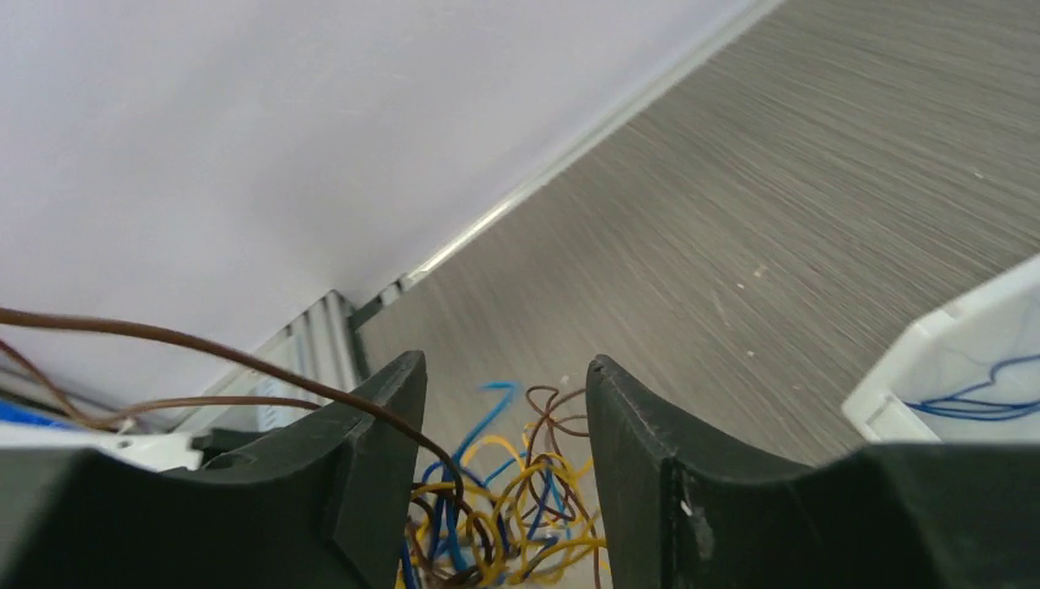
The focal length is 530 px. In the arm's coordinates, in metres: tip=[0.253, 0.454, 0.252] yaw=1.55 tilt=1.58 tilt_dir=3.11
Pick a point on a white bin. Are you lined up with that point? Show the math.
White bin: pixel (973, 340)
Where the gripper would land if it went straight down: (695, 564)
Error right in the image ~ 0.162 m
Error up in the image ~ 0.065 m
Image right, in the arm's axes = (cos(yaw), sin(yaw)) = (cos(1.55), sin(1.55)) = (0.021, 1.000)
Image up, in the arm's axes = (-sin(yaw), cos(yaw)) = (-1.000, 0.021)
Move = error right * image right + error up * image up = 0.162 * (0.021, 1.000) + 0.065 * (-1.000, 0.021) = (-0.062, 0.163) m
Target = tip + move = (0.253, 0.454) + (-0.062, 0.163) = (0.191, 0.617) m
Length of the move = sqrt((-0.062)**2 + 0.163**2) = 0.174 m
Lined up (within 0.02 m)? 0.174 >= 0.02, so no
